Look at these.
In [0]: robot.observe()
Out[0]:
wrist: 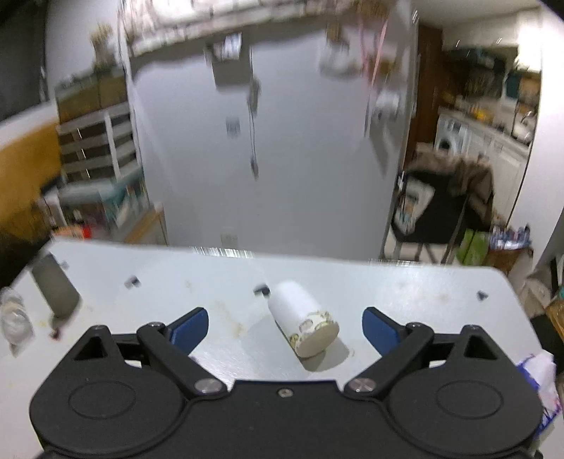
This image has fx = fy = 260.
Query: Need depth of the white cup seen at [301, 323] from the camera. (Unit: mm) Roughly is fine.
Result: 309 mm
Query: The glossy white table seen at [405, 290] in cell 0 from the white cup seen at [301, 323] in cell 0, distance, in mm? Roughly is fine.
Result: 222 mm
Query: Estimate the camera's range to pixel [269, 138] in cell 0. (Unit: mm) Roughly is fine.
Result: 952 mm
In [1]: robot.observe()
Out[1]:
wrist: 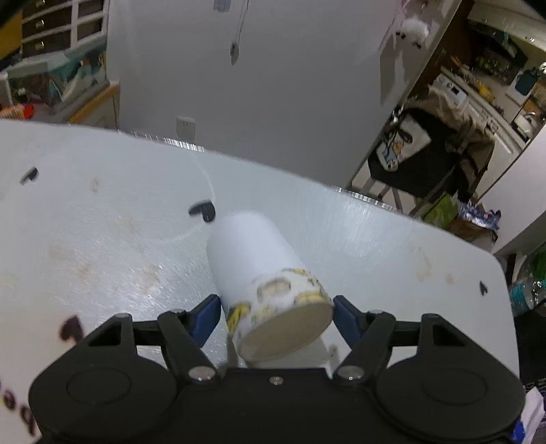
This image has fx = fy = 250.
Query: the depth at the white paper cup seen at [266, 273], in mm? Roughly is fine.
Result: 125 mm
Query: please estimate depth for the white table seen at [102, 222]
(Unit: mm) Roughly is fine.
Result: 208 mm
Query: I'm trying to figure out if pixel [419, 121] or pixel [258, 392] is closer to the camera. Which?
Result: Pixel [258, 392]
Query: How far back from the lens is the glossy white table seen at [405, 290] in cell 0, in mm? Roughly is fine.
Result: 422 mm
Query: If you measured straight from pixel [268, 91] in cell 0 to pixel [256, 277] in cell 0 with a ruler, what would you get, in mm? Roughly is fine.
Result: 728 mm
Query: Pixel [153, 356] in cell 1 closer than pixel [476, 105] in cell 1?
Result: Yes
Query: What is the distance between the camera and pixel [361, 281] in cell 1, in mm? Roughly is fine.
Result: 251 mm
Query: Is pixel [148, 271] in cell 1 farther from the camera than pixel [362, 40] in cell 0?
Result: No
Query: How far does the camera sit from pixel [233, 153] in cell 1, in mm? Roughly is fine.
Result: 1021 mm
